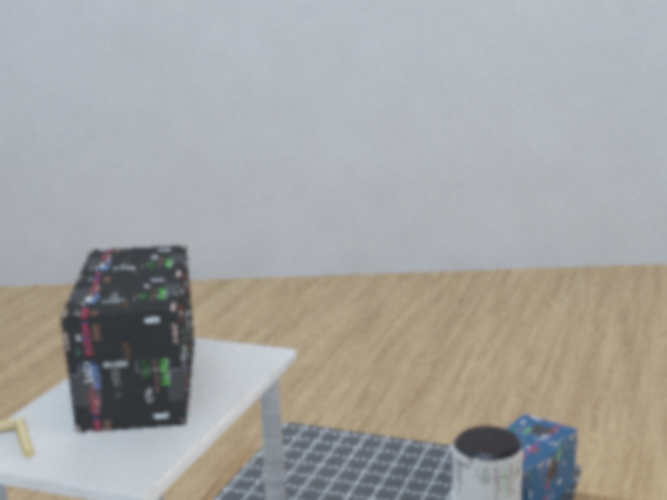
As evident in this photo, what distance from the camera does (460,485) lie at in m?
0.960

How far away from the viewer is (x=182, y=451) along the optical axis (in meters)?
0.562

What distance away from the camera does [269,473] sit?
2.291ft

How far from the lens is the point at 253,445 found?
292.0cm
